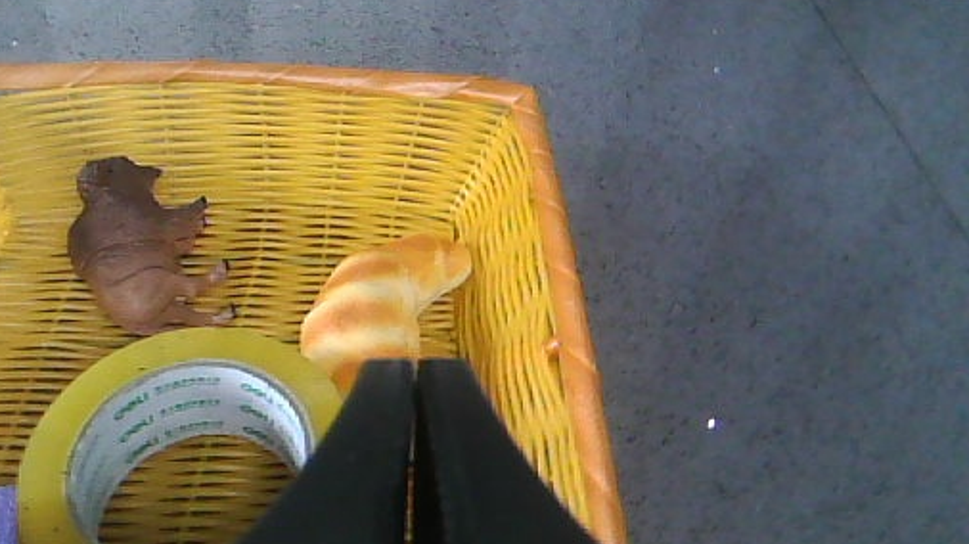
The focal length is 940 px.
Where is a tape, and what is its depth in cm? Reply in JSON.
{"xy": [179, 384], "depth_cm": 35.2}
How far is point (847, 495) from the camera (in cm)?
39.1
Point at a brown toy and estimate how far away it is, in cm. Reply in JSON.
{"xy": [127, 240], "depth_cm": 41.1}
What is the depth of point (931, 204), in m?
0.52
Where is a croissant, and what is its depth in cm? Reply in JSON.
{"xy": [366, 311], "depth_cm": 38.1}
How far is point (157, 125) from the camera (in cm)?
45.0
